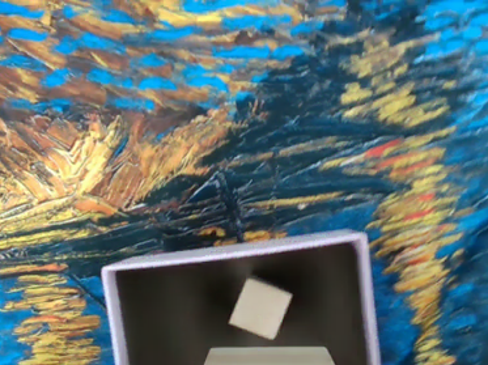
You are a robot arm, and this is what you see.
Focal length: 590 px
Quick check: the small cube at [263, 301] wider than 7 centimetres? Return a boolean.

False

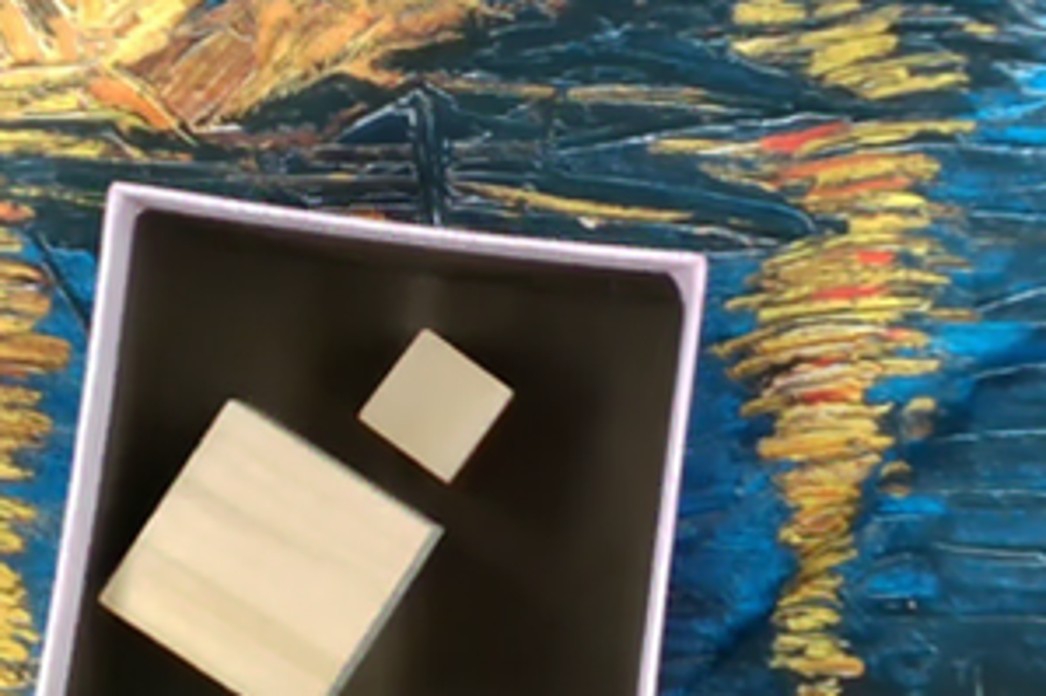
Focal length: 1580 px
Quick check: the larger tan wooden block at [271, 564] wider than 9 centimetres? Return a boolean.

False

